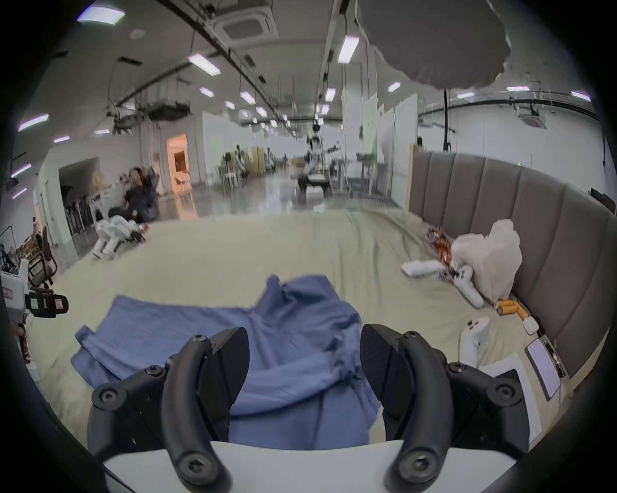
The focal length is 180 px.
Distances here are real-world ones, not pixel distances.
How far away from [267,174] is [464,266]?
673.7 centimetres

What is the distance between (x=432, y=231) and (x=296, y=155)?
20.947 feet

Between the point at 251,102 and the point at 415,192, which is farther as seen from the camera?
the point at 251,102

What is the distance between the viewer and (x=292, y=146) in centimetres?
594.0

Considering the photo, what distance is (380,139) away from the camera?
3.178m

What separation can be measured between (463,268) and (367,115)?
4284 mm

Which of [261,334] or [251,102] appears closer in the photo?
[261,334]

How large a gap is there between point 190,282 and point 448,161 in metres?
0.997

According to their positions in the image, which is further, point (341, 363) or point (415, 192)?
point (415, 192)

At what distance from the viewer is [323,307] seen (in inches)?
13.21

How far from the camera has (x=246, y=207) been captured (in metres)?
3.132

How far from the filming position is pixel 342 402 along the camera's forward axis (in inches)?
7.11

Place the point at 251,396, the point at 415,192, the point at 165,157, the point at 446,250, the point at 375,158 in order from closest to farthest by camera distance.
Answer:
the point at 251,396, the point at 446,250, the point at 415,192, the point at 375,158, the point at 165,157

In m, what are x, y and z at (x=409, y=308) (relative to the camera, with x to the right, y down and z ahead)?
(0.211, 0.129, 0.334)

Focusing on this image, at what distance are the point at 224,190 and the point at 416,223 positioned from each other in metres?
5.319

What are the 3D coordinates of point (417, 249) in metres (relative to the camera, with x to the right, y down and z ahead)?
(0.359, 0.007, 0.535)

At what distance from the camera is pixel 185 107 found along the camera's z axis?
14.122 feet

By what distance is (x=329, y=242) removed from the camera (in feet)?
2.013

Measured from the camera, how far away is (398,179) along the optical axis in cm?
266.7

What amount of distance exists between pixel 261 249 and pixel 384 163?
11.703 feet

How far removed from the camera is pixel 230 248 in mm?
586

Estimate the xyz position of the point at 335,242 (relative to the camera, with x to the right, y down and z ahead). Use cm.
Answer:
(8.7, -1.5, 60.7)

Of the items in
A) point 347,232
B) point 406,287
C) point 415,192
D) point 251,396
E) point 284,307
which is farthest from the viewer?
point 415,192
